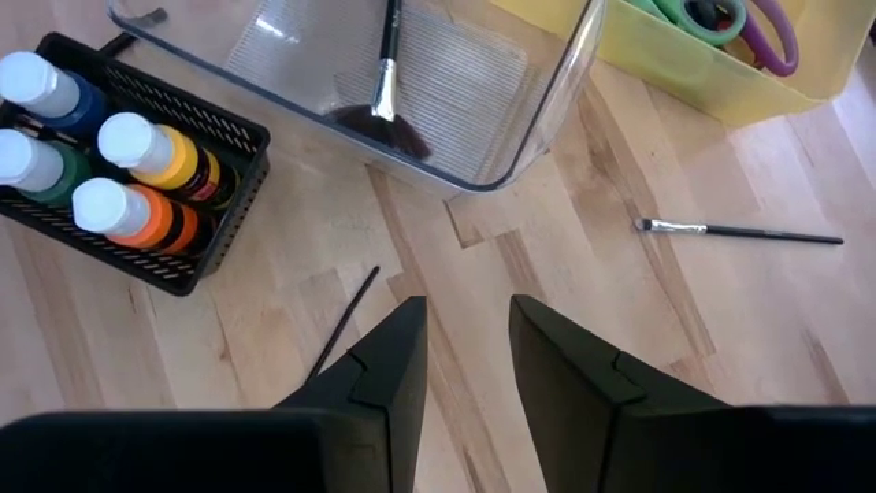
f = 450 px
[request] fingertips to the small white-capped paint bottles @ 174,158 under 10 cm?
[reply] nope
